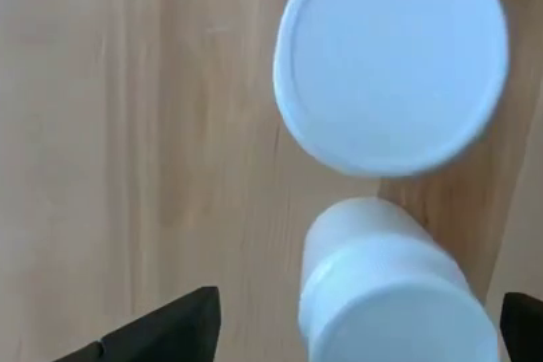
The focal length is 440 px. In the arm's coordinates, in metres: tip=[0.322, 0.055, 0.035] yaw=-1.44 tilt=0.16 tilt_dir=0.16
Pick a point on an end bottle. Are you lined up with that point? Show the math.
End bottle: at (400, 355)
Going straight down, the gripper lands at: (369, 314)
Gap right in the image ≈ 0.003 m
Gap up in the image ≈ 0.005 m, ignoring height (the point only appears below the landing spot because of the viewpoint)
Image right, in the arm's axes = (cos(yaw), sin(yaw)) = (cos(-1.44), sin(-1.44)) = (0.130, -0.991)
Image up, in the arm's axes = (-sin(yaw), cos(yaw)) = (0.991, 0.130)
Move = gap right * image right + gap up * image up = 0.003 * (0.130, -0.991) + 0.005 * (0.991, 0.130) = (0.005, -0.002) m
New position = tip + move = (0.322, 0.055) + (0.005, -0.002) = (0.327, 0.053) m
Distance to move = sqrt(0.005^2 + (-0.002)^2) = 0.005 m
Lined up (within 0.02 m)? 0.005 < 0.02, so yes
